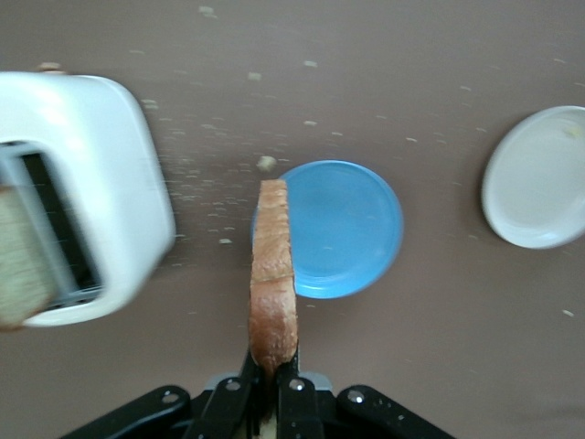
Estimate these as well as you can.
Is the width of the bread slice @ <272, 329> smaller than 3 centimetres?

Yes.

depth check: moving the blue plate @ <344, 209> to the bread slice, does it go closer to the camera or farther from it?

Closer.

Up or down: where is the blue plate @ <344, 209> in the image relative to the bread slice?

Up.

